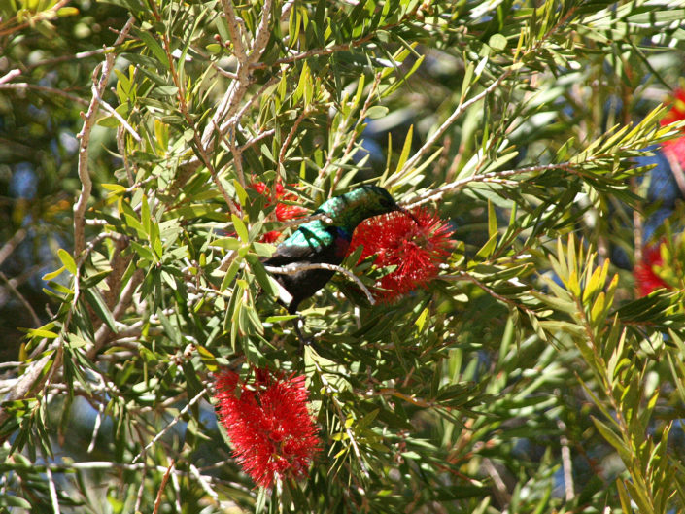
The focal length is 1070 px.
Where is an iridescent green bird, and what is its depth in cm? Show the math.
Location: (326, 240)
Edge pixels: (283, 286), (378, 187)
Size in pixels = sqrt((378 - 283)^2 + (286 - 187)^2) = 137 px
True size ≈ 9.8 cm
Distance = focal length * true size / size in pixels = 1070 * 9.8 / 137 = 76.5 cm
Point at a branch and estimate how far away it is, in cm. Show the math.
Location: (85, 141)
Edge pixels: (74, 254), (128, 18)
Size in pixels = sqrt((128 - 74)^2 + (254 - 18)^2) = 242 px
True size ≈ 15.7 cm
Distance = focal length * true size / size in pixels = 1070 * 15.7 / 242 = 69.4 cm
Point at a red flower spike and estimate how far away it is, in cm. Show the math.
Location: (268, 424)
Edge pixels: (231, 371), (297, 477)
Size in pixels = sqrt((297 - 231)^2 + (477 - 371)^2) = 125 px
True size ≈ 8.4 cm
Distance = focal length * true size / size in pixels = 1070 * 8.4 / 125 = 71.9 cm
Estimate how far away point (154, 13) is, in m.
0.659
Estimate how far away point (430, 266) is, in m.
0.737
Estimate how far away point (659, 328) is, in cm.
73.9
